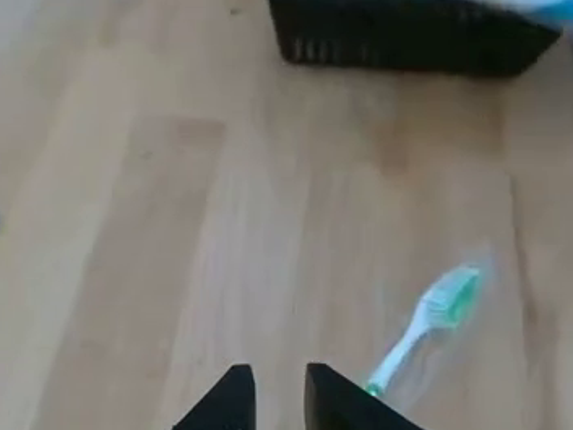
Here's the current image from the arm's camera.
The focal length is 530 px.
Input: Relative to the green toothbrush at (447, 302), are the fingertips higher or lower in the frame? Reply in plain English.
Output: In the frame, the fingertips appear lower than the green toothbrush at (447, 302).
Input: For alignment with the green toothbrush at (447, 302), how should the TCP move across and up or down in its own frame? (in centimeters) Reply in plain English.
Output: The sideways and vertical offset from the gripper's axis to the green toothbrush at (447, 302) is 8.2 cm to the right and 2.4 cm down.
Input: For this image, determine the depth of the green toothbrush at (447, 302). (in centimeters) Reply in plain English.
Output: The distance between the lens and the green toothbrush at (447, 302) is 22.0 cm.
